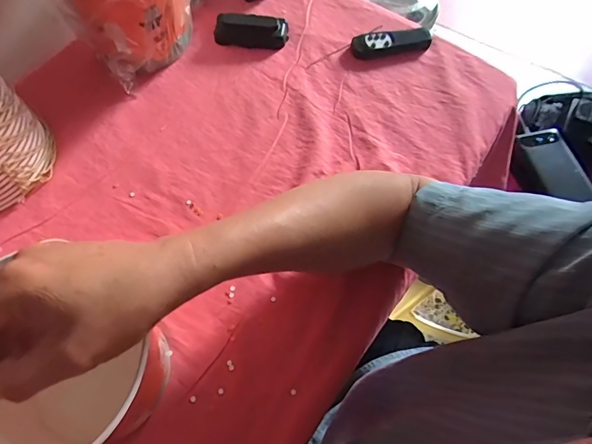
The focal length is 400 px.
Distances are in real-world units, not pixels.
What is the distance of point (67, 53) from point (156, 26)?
0.167 metres

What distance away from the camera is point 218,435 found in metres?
0.372

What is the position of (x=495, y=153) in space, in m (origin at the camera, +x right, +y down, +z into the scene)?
(0.306, -0.106, 0.630)

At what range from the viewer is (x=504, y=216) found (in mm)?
316

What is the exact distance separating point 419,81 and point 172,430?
21.08 inches

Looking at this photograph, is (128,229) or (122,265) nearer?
(122,265)

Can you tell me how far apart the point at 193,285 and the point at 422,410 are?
0.774ft

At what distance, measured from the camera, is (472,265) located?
0.317 meters

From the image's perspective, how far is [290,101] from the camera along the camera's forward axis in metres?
0.547

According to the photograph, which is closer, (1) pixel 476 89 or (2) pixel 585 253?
(2) pixel 585 253

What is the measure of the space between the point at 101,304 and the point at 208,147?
0.330 meters

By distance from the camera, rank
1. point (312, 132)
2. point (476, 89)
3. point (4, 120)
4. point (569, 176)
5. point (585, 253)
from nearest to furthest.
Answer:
1. point (585, 253)
2. point (4, 120)
3. point (312, 132)
4. point (476, 89)
5. point (569, 176)

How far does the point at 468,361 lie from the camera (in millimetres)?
332

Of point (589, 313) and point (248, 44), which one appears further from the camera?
point (248, 44)

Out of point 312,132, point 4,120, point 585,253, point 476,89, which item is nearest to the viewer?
point 585,253

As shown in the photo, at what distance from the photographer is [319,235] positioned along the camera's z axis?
0.328 m

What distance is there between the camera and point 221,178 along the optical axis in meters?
0.489

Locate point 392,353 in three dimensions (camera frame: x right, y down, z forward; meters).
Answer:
(0.135, 0.187, 0.572)

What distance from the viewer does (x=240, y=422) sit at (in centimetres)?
37.9

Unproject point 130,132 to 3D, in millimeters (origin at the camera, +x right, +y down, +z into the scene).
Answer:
(-224, -121, 519)

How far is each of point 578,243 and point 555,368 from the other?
0.274 feet

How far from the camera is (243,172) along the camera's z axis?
49.2 cm

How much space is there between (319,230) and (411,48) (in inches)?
15.82
